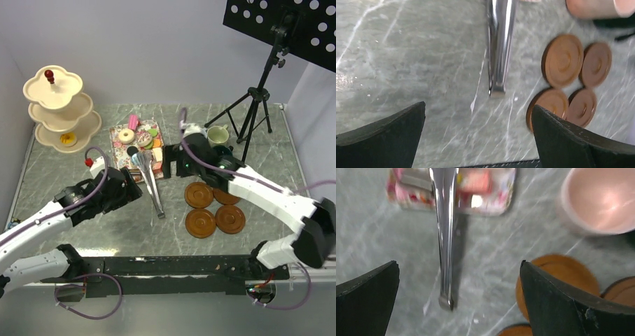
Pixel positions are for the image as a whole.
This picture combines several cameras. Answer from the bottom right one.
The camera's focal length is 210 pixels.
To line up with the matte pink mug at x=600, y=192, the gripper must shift right.
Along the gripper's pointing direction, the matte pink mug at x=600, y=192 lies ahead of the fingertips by 13.9 cm.
